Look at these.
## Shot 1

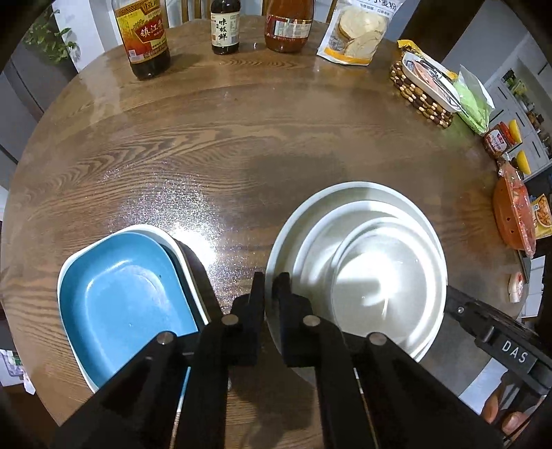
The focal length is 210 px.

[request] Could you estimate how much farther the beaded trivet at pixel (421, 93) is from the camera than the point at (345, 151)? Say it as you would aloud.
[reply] Four centimetres.
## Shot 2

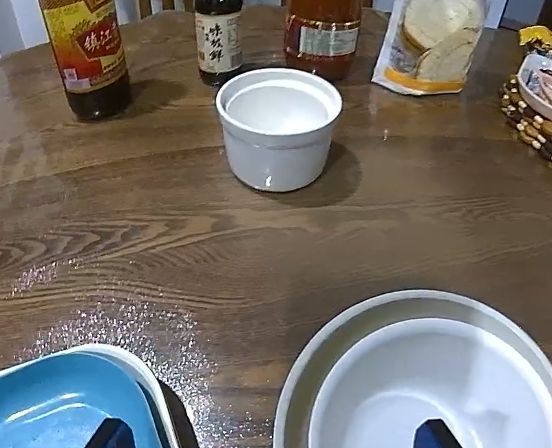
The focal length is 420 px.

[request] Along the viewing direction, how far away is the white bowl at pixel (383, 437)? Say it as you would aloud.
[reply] Nineteen centimetres.
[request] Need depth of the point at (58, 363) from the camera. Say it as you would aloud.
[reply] Nineteen centimetres.
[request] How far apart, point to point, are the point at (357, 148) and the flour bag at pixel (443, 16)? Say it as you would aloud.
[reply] Seventeen centimetres.
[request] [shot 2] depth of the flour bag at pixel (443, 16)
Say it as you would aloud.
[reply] Thirty-five centimetres.
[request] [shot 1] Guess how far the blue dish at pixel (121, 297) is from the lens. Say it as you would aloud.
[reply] Thirteen centimetres.
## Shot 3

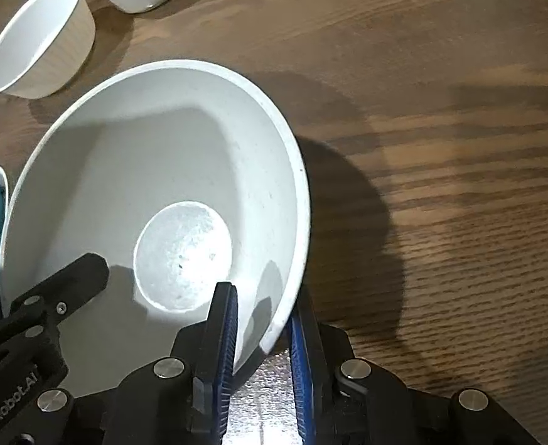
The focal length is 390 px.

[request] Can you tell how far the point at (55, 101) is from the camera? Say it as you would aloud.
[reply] Twenty-six centimetres.
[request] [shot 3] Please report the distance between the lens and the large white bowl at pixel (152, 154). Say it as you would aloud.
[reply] Seventeen centimetres.
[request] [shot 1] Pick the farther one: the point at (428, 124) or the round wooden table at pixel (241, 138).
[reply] The point at (428, 124).
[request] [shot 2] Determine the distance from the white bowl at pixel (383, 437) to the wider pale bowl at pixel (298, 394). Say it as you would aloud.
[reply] Seven centimetres.
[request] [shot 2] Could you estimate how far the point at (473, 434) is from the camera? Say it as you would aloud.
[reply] Eighteen centimetres.
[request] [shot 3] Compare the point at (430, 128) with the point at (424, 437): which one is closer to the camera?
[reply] The point at (424, 437).
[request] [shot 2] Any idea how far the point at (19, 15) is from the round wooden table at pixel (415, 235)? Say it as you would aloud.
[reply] One hundred forty-nine centimetres.
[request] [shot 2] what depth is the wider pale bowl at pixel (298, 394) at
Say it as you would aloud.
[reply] Sixteen centimetres.
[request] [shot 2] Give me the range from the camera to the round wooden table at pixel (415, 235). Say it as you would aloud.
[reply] Twenty-nine centimetres.
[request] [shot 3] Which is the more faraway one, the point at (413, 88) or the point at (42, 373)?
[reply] The point at (413, 88).
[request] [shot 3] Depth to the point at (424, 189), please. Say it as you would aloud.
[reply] Sixteen centimetres.
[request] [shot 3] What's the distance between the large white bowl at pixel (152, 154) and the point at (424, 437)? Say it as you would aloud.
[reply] Sixteen centimetres.
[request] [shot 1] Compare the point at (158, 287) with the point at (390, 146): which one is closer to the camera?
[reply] The point at (158, 287).
